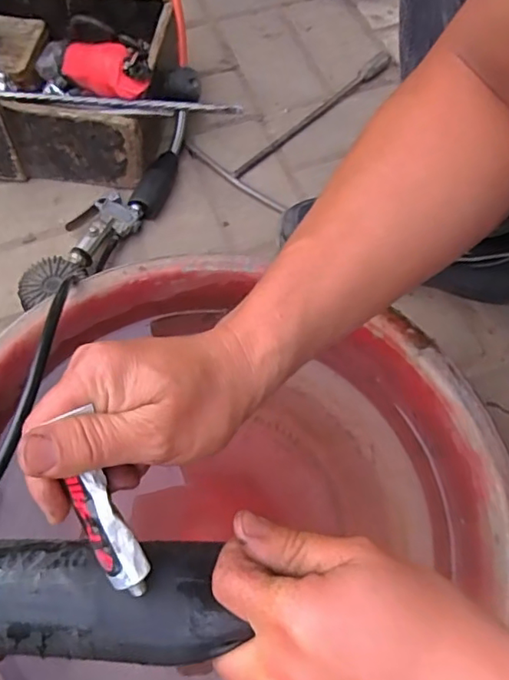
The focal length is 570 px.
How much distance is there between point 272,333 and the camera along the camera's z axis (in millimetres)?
280

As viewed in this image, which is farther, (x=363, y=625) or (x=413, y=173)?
(x=413, y=173)

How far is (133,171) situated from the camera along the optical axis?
643 millimetres

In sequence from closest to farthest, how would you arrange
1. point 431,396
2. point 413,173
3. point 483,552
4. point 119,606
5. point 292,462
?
point 119,606
point 413,173
point 483,552
point 431,396
point 292,462

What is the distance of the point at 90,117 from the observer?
58.2 cm

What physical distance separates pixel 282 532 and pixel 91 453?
0.09m

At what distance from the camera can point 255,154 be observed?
2.277 ft

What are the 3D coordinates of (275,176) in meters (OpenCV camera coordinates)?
(0.022, -0.194, 0.684)

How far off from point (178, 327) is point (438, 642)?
0.34 metres

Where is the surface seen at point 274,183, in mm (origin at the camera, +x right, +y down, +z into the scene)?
(21, -185, 682)

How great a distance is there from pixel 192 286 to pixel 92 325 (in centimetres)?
9.0

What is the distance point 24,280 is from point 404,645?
48.0 cm

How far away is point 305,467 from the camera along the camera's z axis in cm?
49.6

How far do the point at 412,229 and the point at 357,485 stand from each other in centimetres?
25.6

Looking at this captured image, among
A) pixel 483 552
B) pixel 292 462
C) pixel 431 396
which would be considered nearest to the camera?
pixel 483 552

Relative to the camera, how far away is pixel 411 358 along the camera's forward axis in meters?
0.45

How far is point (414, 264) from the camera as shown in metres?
0.31

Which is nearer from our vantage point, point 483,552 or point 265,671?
point 265,671

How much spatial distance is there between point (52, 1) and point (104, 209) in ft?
0.96

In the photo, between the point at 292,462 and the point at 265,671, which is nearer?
the point at 265,671

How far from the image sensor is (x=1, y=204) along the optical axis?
2.135 feet

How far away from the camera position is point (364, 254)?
11.82 inches

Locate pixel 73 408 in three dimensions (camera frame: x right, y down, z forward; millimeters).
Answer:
(-79, 30, 238)
